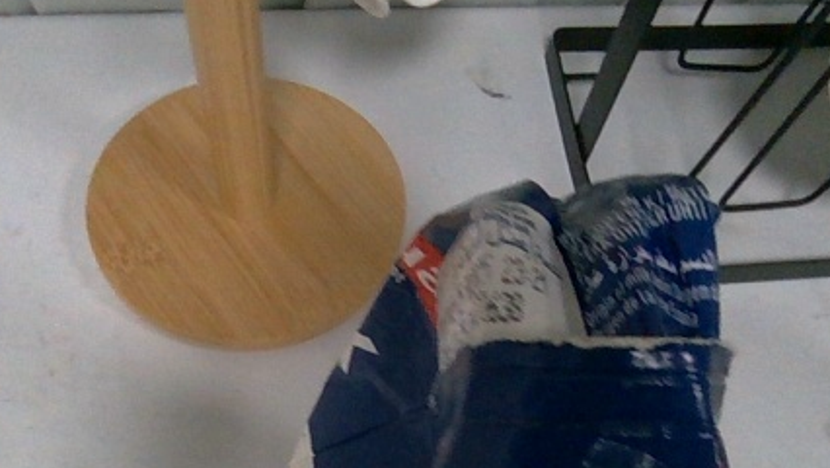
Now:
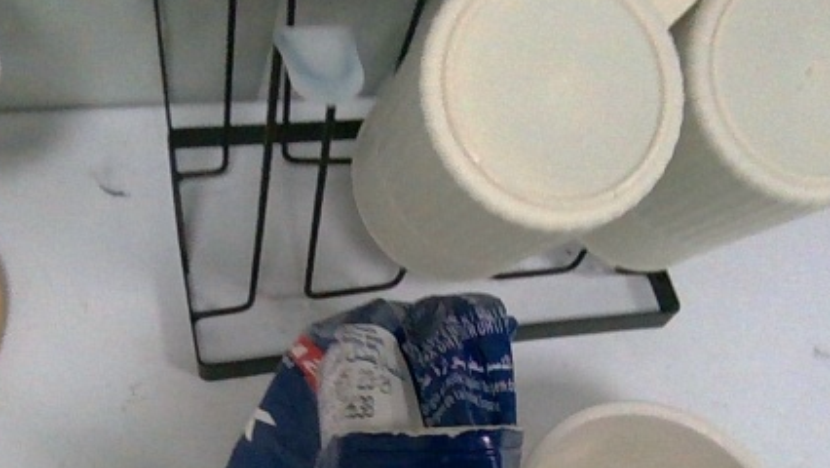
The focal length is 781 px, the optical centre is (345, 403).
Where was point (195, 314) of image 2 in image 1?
hidden
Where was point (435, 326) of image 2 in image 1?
moved
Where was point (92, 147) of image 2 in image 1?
[468, 46]
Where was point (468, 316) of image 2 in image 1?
moved
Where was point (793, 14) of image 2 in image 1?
out of view
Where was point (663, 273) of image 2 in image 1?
out of view
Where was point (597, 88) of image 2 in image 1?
out of view
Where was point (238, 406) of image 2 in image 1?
hidden
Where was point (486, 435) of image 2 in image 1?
moved
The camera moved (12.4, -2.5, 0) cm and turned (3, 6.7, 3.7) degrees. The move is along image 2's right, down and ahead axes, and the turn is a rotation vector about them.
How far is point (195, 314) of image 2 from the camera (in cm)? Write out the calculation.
In image 1: hidden, so can't triangulate
Estimated depth: about 32.7 cm
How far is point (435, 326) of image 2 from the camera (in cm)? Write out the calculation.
In image 1: it moved, so can't triangulate
Estimated depth: about 12.1 cm
